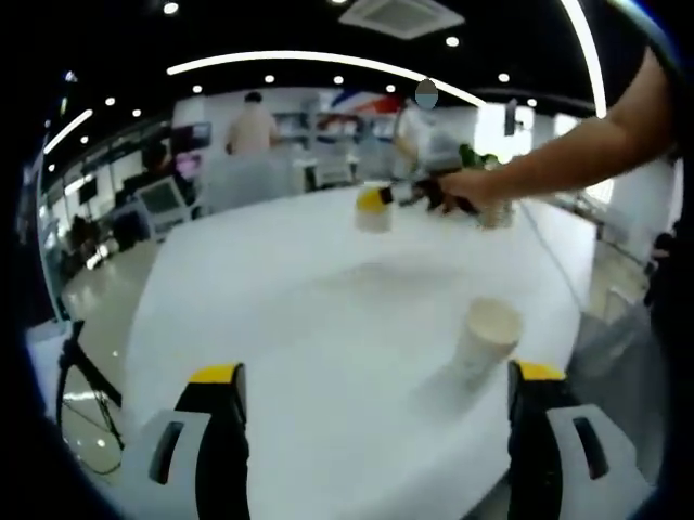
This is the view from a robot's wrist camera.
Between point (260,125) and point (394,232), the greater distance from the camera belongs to point (260,125).
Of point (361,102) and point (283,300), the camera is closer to point (283,300).
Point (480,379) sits two hundred fifty-five millimetres from the camera.
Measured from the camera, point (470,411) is two hundred eighteen millimetres away.
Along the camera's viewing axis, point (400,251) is five hundred sixty-nine millimetres out.
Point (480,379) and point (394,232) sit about four hundred ninety-eight millimetres from each other.
